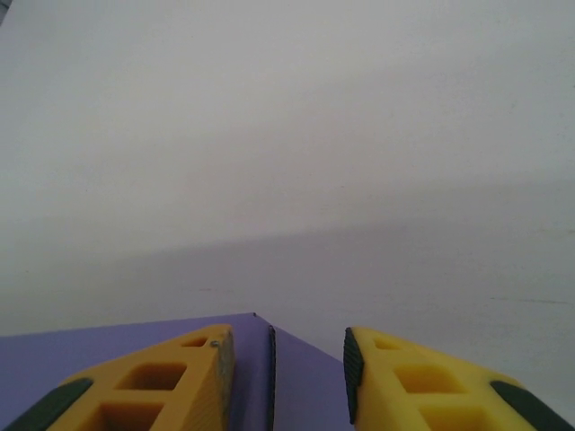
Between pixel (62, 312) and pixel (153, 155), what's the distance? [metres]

roughly 0.153 m

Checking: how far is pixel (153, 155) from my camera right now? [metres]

Somewhere near 0.312 m.

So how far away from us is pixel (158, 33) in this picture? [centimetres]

Somewhere near 38.0 cm.

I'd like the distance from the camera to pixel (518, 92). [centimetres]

Estimated at 19.4 cm.

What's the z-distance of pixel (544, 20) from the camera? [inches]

That's 7.9 in.

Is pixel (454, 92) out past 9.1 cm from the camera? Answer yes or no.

yes

